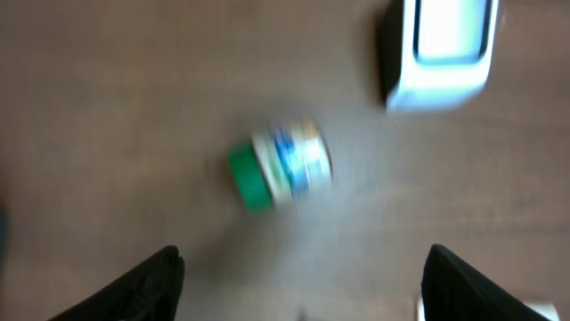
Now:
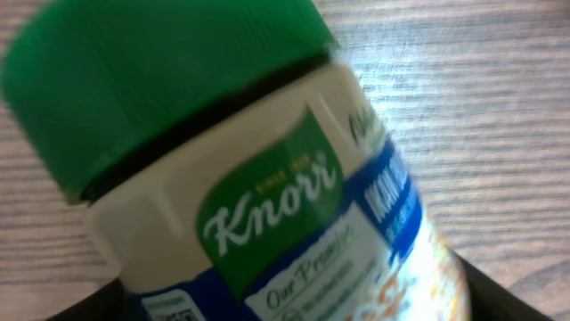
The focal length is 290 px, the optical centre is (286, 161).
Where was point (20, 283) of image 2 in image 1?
[177, 164]
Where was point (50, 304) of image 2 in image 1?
[185, 174]
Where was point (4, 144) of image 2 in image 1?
[187, 115]
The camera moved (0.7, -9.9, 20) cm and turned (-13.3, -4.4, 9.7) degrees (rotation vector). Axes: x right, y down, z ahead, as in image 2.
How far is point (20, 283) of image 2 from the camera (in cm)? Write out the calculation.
Match in image 1: (177, 164)
Lens distortion: small
Corrected for the turn = (177, 164) rotated by (13.3, 4.4, -9.7) degrees = (196, 113)
Disparity in x = 196 − 20 = 176 px
Pixels from centre = 196 − 286 = -90 px
Depth = (focal length × move right − pixels from centre × move ahead) / disparity = (290 × 0.7 − (-90) × 20) / 176 = (203 − (-1800)) / 176 = 2003 / 176 = 11.4 cm
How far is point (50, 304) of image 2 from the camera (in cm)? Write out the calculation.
Match in image 1: (185, 174)
Lens distortion: small
Corrected for the turn = (185, 174) rotated by (13.3, 4.4, -9.7) degrees = (206, 122)
Disparity in y = 122 − 304 = -182 px
Pixels from centre = 122 − 161 = -39 px
Depth = (focal length × move down − pixels from centre × move ahead) / disparity = (290 × (-9.9) − (-39) × 20) / (-182) = (-2871 − (-780)) / (-182) = -2091 / (-182) = 11.5 cm
